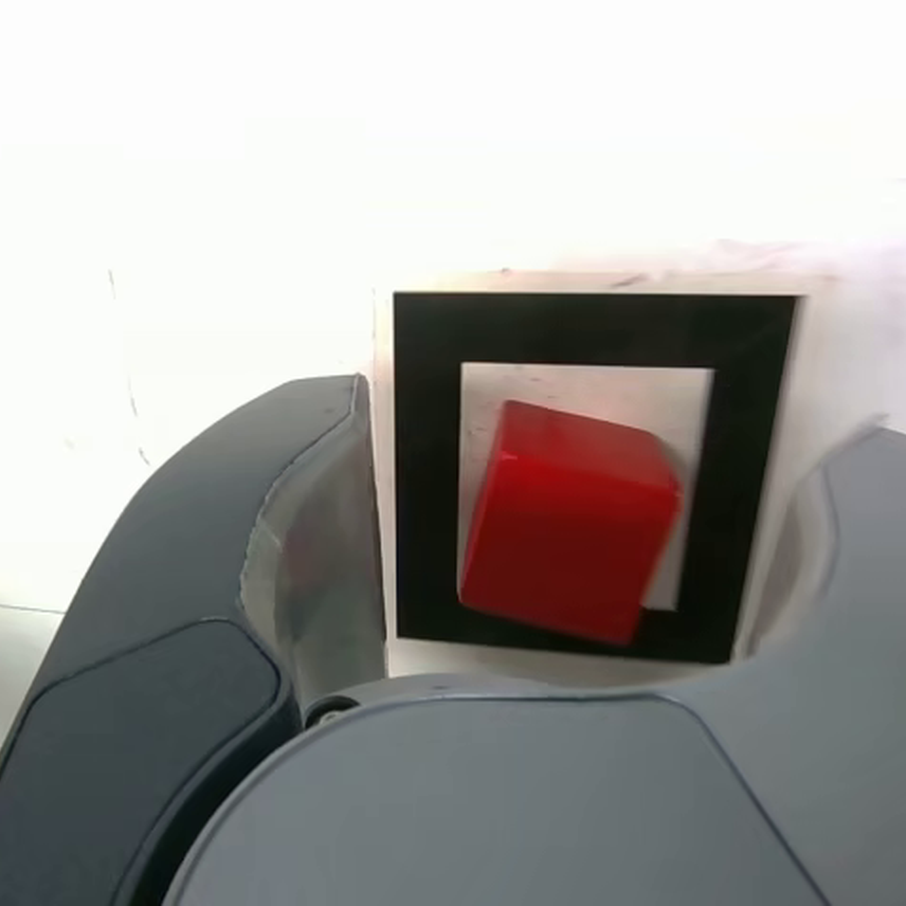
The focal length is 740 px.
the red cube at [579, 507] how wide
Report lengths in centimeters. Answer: approx. 4.2 centimeters
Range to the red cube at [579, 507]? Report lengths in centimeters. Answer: approx. 16.5 centimeters
